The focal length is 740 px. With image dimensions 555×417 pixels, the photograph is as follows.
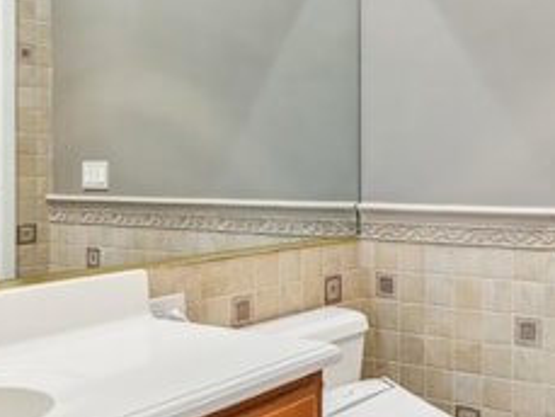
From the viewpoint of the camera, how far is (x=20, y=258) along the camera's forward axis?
1.58 m

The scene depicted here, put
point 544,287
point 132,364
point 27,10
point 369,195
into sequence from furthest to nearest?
1. point 369,195
2. point 544,287
3. point 27,10
4. point 132,364

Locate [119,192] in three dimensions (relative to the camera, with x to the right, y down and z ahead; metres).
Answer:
(-0.33, -0.04, 1.75)

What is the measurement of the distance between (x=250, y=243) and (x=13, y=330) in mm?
685

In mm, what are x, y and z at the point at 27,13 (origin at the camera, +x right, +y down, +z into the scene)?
(-480, -394, 1591)

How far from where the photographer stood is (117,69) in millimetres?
1727

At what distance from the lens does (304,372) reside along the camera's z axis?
4.25 ft

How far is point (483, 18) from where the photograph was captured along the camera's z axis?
197cm

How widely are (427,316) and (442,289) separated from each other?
9 centimetres

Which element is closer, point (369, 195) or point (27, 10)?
point (27, 10)

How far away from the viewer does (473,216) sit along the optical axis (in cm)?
203

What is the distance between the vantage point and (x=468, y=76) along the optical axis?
6.60ft

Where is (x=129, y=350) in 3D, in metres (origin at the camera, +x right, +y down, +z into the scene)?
(-0.25, 0.25, 1.42)

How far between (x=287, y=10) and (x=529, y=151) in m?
0.81

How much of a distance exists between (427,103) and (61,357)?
1209mm

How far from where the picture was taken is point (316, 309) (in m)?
2.16

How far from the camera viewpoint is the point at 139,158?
1.78 meters

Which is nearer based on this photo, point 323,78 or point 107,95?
point 107,95

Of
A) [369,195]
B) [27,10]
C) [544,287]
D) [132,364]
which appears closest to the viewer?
[132,364]

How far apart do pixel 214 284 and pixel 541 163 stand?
90 cm

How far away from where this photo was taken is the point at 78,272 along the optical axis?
1648 mm

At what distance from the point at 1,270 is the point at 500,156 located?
1.22m
